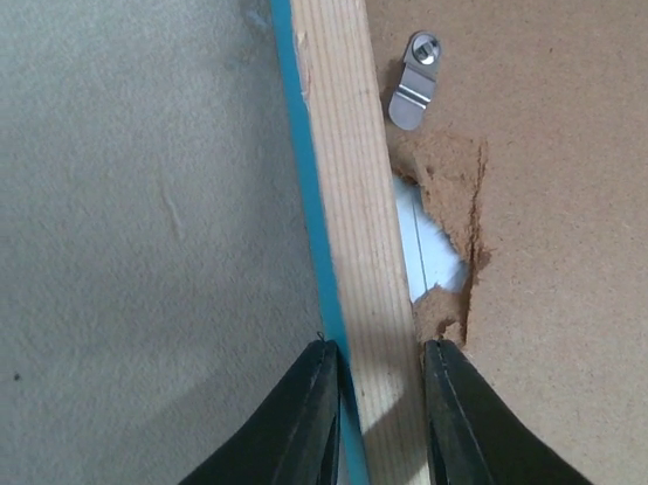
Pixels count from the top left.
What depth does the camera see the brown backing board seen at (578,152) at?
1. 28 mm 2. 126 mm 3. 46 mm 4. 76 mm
2
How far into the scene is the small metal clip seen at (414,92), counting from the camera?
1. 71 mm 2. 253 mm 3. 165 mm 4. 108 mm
4
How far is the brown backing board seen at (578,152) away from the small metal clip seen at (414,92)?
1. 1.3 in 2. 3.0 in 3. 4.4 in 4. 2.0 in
4
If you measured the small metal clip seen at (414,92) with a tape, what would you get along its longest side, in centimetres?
2.5 cm
